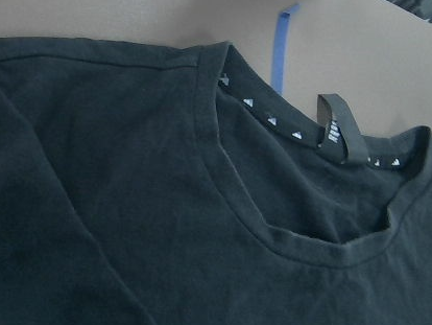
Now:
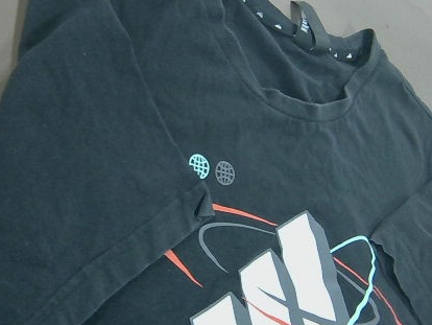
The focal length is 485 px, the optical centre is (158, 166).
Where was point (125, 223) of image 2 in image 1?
out of view
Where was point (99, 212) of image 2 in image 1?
out of view
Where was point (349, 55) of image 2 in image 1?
[395, 162]
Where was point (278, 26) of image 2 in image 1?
[297, 135]
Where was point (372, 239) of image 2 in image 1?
out of view
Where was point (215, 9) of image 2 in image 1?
[206, 126]
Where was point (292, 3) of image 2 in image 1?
[320, 98]
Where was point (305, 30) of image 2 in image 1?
[334, 139]
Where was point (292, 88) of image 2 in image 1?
[313, 221]
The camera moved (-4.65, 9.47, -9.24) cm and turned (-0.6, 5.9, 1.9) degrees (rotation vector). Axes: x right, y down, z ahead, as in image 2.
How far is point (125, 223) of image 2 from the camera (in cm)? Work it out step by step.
Same point in image 1: out of view, so can't triangulate
Depth: about 29.7 cm
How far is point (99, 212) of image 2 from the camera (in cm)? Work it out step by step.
Same point in image 1: out of view, so can't triangulate
Depth: about 28.9 cm
